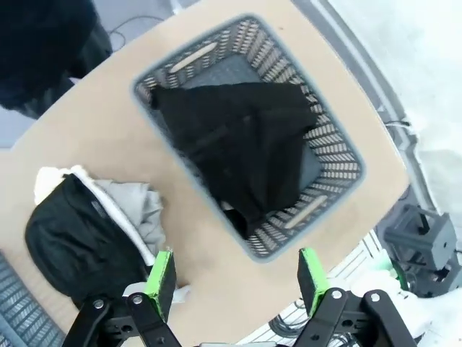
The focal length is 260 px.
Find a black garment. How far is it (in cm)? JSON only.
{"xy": [240, 131], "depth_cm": 32.0}
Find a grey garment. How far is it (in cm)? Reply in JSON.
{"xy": [140, 202], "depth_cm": 39.2}
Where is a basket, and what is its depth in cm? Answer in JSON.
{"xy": [241, 50], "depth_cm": 43.9}
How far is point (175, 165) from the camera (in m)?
0.444
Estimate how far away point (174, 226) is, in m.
0.445
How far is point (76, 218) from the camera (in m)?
0.331
